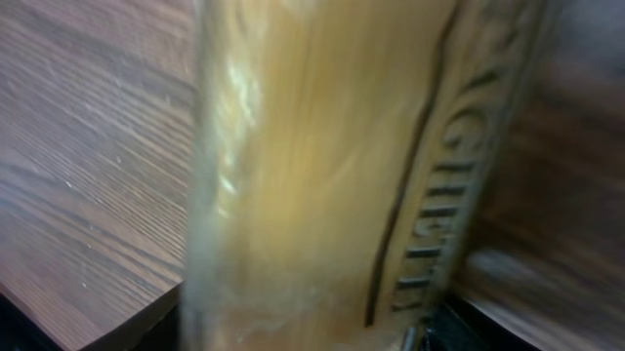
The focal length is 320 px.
Give me the range from the camera to pixel (65, 225). Answer: Approximately 19.7 cm.
How much distance separates the camera from pixel (138, 40)? Answer: Approximately 11.6 cm.
Give me the depth of pixel (155, 271). Answer: Approximately 16.6 cm.
Not the pixel distance, the real one: how far is pixel (155, 271) from pixel (102, 287)? Answer: Approximately 6.8 cm.
